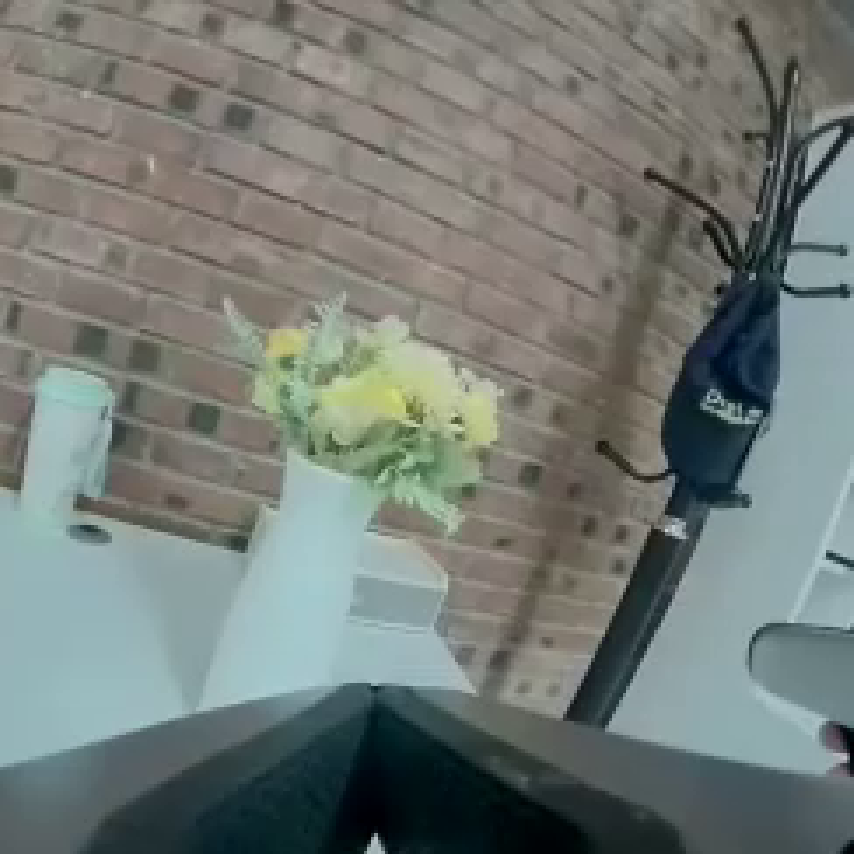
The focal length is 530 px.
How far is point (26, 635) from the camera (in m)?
0.41
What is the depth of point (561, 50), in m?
0.72
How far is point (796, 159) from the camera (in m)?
0.59
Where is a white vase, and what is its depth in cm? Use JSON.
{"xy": [299, 586], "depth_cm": 35.3}
